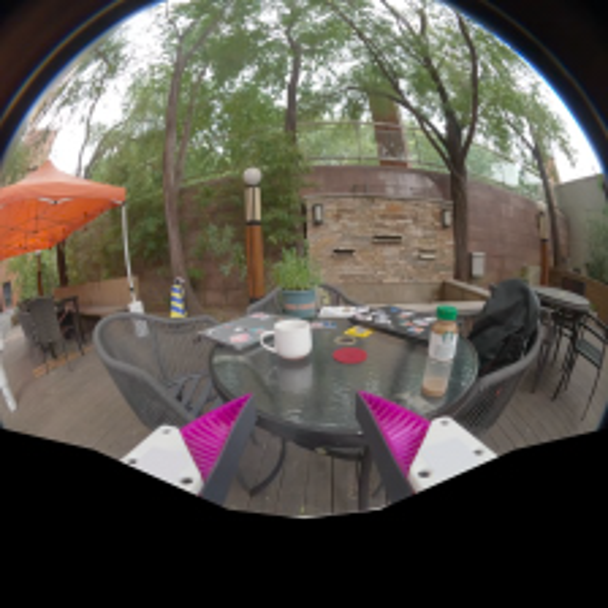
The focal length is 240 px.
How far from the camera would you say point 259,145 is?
2.710 metres

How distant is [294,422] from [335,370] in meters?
0.193

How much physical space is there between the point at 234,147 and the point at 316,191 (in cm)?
152.7

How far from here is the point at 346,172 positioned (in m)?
3.435

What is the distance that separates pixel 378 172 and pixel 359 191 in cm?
51.7

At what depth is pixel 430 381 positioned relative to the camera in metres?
0.382

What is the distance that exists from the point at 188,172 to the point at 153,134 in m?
1.207

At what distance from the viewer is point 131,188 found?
2929 mm

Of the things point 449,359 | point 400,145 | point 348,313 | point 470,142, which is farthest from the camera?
point 400,145

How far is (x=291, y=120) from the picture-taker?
3019 mm

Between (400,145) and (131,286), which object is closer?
(131,286)

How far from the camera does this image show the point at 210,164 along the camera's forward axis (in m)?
3.172

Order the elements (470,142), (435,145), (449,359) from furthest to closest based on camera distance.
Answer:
(435,145) > (470,142) > (449,359)

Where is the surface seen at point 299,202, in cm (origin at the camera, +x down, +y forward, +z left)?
(-139.3, 309.8, 5.5)

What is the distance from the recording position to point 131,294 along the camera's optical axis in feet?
8.601

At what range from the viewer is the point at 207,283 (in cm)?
392.4

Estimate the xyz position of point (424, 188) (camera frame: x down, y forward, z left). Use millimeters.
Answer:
(-1976, 3386, -2094)

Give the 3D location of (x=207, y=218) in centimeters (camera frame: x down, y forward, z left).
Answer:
(-137.5, 349.2, 157.2)

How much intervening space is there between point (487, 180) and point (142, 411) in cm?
574.7

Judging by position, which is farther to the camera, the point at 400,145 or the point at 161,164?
the point at 400,145

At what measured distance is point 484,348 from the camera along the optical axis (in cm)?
61.4

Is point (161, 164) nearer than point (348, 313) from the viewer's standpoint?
No

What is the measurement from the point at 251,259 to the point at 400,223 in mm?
2420
